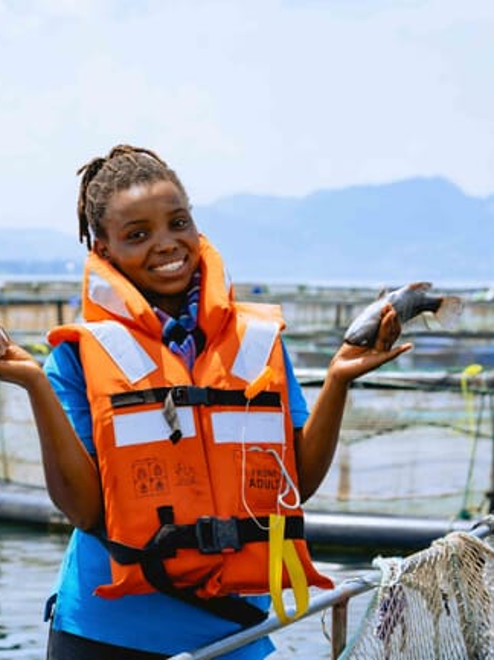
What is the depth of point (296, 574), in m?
3.102
